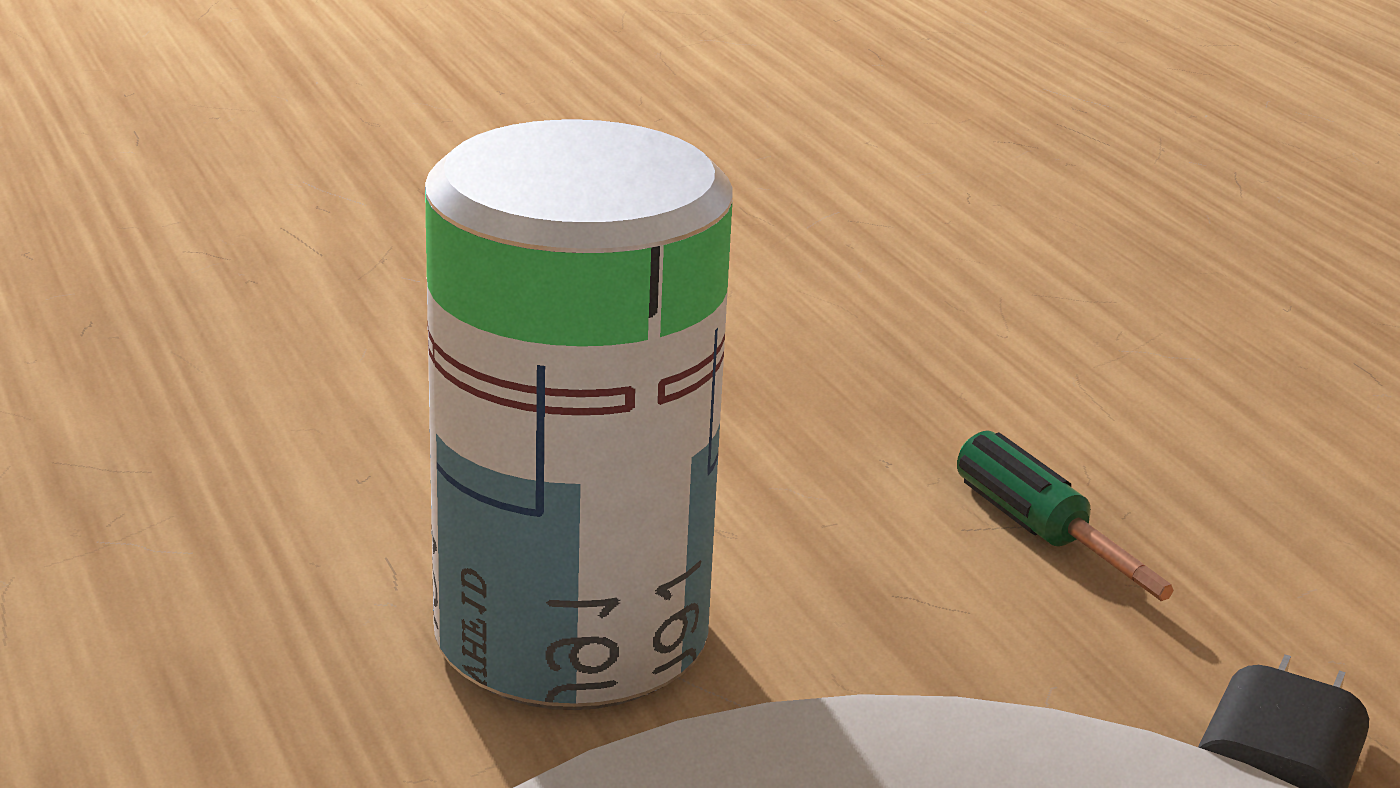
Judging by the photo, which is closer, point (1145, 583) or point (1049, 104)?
point (1145, 583)

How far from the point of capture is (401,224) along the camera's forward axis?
713mm

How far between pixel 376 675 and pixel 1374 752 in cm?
23.1

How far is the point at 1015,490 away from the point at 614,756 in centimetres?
15.9

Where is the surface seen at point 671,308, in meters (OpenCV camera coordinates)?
(-0.006, -0.018, 0.431)

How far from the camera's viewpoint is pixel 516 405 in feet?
1.429

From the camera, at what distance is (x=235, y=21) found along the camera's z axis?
2.937ft

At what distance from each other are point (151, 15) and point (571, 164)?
512 millimetres

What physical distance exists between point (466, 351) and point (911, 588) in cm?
14.9

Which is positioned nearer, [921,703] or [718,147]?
[921,703]

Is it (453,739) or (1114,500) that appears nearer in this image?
(453,739)

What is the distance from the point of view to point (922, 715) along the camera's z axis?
45.6 cm

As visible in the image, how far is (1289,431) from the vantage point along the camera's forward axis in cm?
61.0

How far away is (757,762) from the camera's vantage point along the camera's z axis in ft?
1.448

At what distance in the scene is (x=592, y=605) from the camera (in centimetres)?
45.8

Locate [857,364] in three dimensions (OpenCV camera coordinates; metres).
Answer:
(0.048, -0.009, 0.635)

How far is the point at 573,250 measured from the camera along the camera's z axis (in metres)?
0.417
